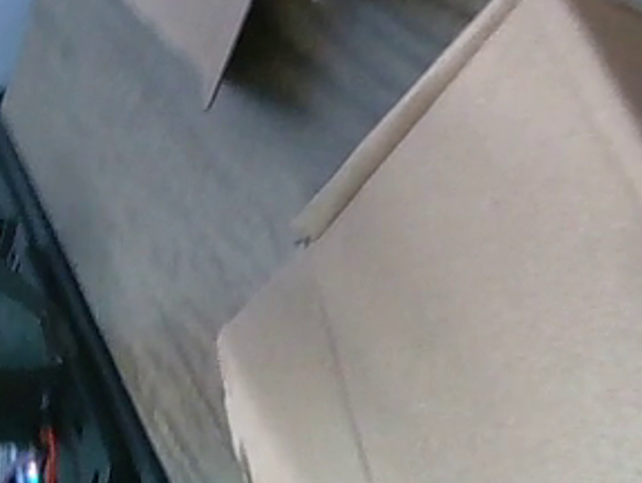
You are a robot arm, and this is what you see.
- depth reading for the spot at [502, 39]: 6.5 inches.
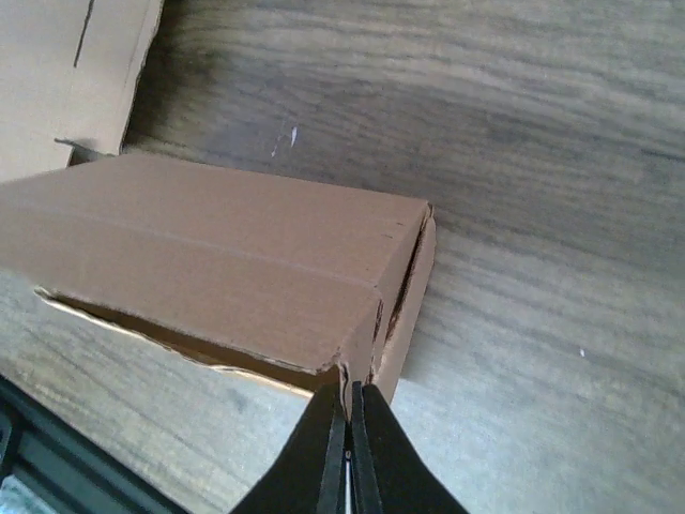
- depth reading for the spot at [212, 475]: 10.9 inches.
